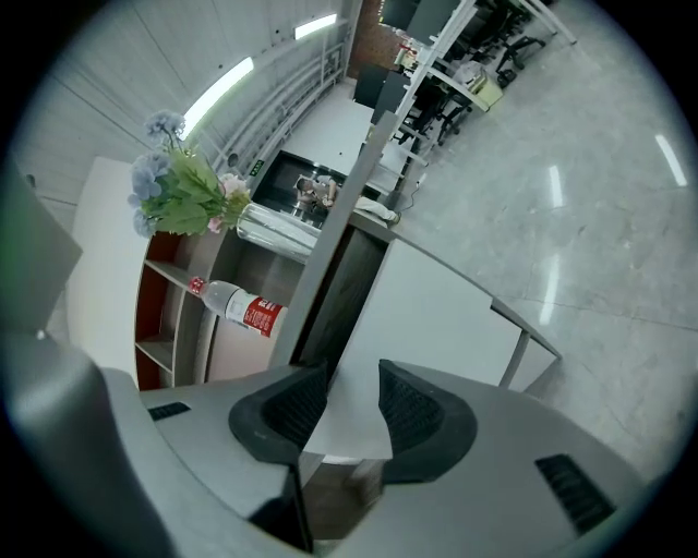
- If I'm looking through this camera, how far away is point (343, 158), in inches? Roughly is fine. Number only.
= 119
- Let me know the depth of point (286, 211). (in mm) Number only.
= 3032
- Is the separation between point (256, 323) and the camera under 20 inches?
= Yep
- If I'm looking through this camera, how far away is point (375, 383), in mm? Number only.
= 107
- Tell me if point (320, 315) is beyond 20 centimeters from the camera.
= Nope
